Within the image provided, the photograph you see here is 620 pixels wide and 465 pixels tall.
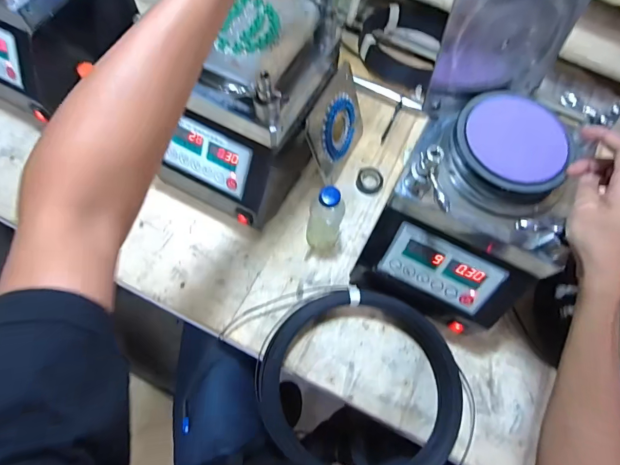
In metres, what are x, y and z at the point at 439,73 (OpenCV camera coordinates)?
(0.155, -0.190, 0.441)

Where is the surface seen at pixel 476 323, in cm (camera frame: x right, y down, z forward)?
(25.1, 13.9, 54.1)

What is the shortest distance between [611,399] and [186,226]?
0.646m

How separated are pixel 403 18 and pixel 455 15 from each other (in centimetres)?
62.6

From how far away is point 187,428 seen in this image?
577 millimetres

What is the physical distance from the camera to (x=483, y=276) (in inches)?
19.42

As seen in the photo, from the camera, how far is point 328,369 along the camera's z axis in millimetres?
593

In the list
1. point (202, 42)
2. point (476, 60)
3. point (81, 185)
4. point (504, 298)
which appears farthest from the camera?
point (504, 298)

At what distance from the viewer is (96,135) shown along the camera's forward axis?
24.2cm

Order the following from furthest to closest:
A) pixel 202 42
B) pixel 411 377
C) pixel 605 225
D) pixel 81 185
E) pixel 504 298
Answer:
1. pixel 411 377
2. pixel 504 298
3. pixel 605 225
4. pixel 202 42
5. pixel 81 185

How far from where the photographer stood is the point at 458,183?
462mm

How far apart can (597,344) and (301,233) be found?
45.9cm

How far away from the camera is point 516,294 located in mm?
502

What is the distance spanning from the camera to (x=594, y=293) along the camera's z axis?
35.0 centimetres

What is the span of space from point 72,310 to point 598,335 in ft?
1.446

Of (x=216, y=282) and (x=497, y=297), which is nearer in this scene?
(x=497, y=297)

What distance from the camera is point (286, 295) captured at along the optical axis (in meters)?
0.636

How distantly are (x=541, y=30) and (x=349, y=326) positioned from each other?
48.8 cm

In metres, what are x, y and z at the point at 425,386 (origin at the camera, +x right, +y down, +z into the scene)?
(0.191, 0.257, 0.588)

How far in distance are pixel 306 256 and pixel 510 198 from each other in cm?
34.6

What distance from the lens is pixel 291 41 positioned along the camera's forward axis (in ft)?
1.617

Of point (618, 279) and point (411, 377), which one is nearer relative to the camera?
point (618, 279)

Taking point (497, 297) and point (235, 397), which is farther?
point (235, 397)
